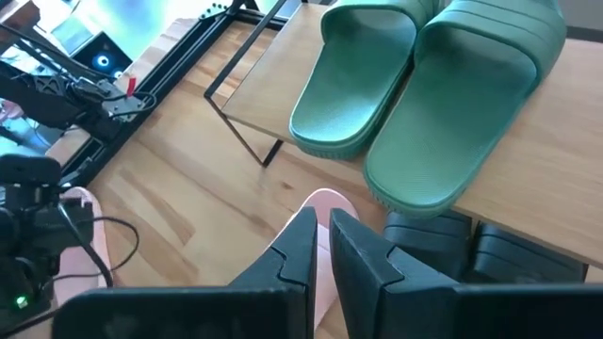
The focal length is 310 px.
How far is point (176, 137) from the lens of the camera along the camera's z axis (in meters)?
0.58

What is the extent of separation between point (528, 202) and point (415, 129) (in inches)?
3.86

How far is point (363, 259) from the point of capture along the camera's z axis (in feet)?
0.23

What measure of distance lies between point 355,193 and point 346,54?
0.19m

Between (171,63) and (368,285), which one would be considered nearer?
(368,285)

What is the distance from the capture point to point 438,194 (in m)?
0.22

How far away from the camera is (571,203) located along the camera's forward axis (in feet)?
0.72

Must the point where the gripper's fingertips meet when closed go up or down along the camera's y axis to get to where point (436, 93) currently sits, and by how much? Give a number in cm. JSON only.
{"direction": "up", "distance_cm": 8.4}

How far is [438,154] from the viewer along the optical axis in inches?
9.40

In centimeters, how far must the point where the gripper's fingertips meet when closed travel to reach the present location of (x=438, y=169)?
15.8

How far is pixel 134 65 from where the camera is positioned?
0.71 m

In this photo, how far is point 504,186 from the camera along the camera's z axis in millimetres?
236

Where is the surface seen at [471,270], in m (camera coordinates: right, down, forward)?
(0.168, 0.099, 0.298)

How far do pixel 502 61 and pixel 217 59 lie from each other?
542 mm

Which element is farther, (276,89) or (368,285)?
(276,89)

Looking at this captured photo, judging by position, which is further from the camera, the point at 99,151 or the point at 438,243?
the point at 99,151

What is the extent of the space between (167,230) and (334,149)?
1.156 ft

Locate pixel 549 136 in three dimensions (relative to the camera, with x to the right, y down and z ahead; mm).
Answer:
(201, -27, 243)

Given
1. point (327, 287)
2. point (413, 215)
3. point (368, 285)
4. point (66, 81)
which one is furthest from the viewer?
point (66, 81)

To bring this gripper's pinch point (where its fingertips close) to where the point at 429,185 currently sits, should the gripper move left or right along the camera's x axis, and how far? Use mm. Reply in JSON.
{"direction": "right", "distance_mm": 86}

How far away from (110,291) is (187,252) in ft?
1.52

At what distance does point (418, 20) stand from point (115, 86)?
603mm

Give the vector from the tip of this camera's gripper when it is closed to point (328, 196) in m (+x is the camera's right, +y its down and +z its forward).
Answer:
(0.029, 0.018, 0.320)

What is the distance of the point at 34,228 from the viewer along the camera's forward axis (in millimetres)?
334

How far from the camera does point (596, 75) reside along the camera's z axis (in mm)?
253

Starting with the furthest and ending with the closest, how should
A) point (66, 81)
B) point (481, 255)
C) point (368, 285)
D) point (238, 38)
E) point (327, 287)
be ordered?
point (238, 38) > point (66, 81) > point (327, 287) > point (481, 255) > point (368, 285)

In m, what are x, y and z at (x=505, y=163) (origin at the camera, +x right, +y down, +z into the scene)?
(0.165, -0.005, 0.244)
